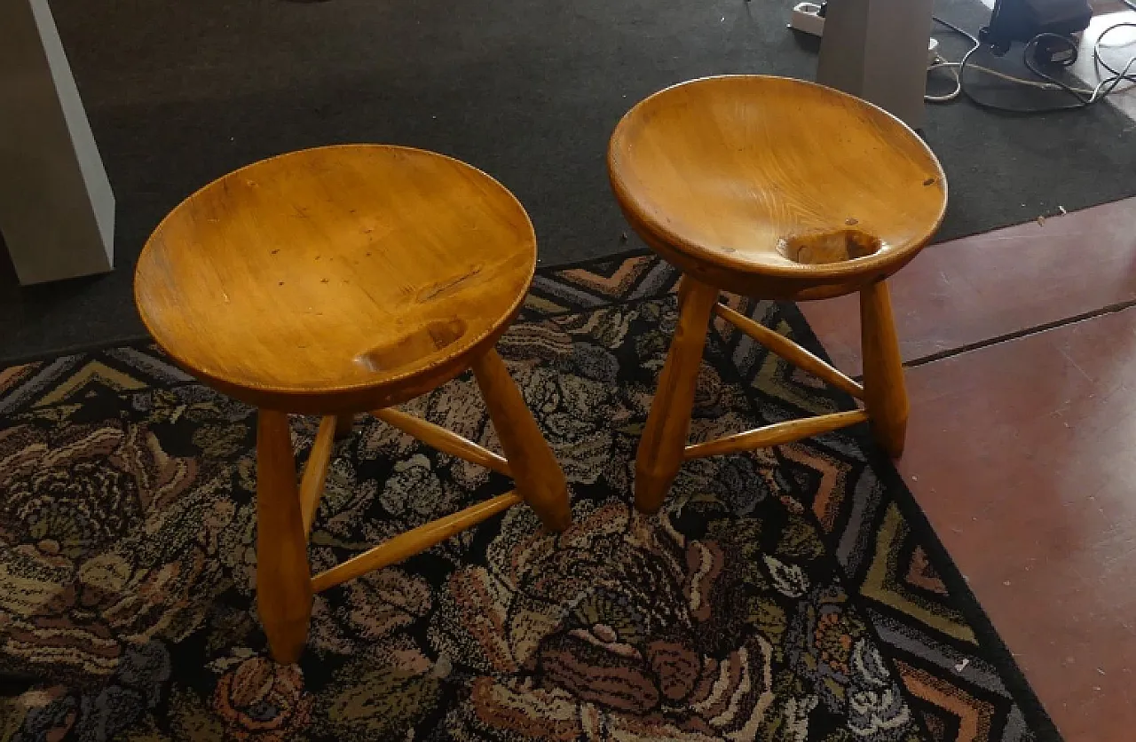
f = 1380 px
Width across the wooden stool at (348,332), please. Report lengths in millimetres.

322mm

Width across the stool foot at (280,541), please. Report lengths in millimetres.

48mm

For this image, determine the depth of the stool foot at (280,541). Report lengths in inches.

51.4in

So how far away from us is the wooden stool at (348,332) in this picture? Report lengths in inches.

47.3in

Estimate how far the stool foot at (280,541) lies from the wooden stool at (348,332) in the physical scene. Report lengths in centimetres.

23.6cm

